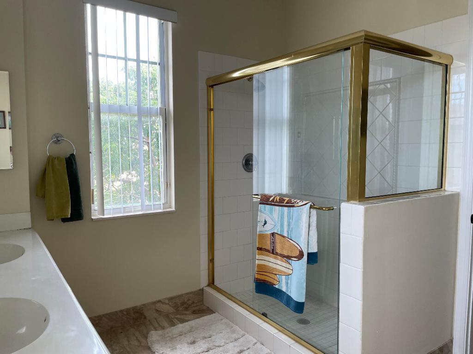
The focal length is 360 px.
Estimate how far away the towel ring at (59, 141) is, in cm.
234.2
